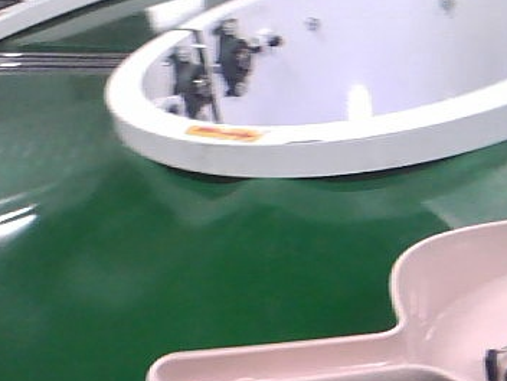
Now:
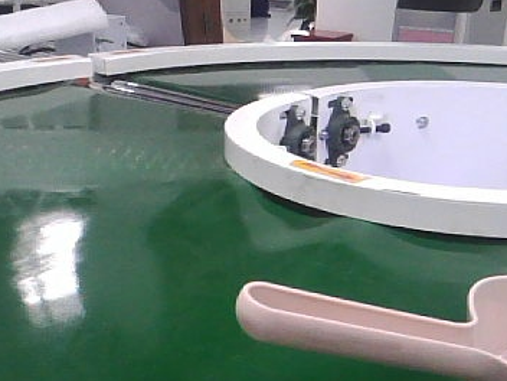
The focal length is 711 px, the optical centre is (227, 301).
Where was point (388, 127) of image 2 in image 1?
[279, 40]
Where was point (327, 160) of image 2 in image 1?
[228, 95]
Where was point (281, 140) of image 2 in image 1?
[174, 88]
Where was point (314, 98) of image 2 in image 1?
[196, 32]
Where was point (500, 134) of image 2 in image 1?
[396, 18]
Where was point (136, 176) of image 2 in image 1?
[30, 179]
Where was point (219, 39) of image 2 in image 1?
out of view
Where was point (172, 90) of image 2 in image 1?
[45, 51]
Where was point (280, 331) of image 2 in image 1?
out of view
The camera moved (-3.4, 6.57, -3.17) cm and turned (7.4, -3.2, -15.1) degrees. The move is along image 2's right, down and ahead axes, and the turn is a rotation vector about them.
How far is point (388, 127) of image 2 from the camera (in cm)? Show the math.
Same point in image 1: (279, 40)
Lens distortion: small
With the camera's turn undone = (279, 40) rotated by (-7.4, 3.2, 15.1) degrees = (369, 164)
Disparity in y = 164 - 127 = 37 px
Pixels from centre = 164 - 301 = -137 px
Depth = (focal length * move down - pixels from centre * move ahead) / disparity = (711 * 6.57 - (-137) * (-3.17)) / 37 = (4671.27 - 434.29) / 37 = 4236.98 / 37 = 114.5 cm
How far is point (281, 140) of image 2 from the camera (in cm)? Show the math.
Same point in image 1: (174, 88)
Lens distortion: small
With the camera's turn undone = (174, 88) rotated by (-7.4, 3.2, 15.1) degrees = (258, 183)
Disparity in y = 183 - 140 = 43 px
Pixels from centre = 183 - 301 = -118 px
Depth = (focal length * move down - pixels from centre * move ahead) / disparity = (711 * 6.57 - (-118) * (-3.17)) / 43 = (4671.27 - 374.06) / 43 = 4297.21 / 43 = 99.9 cm
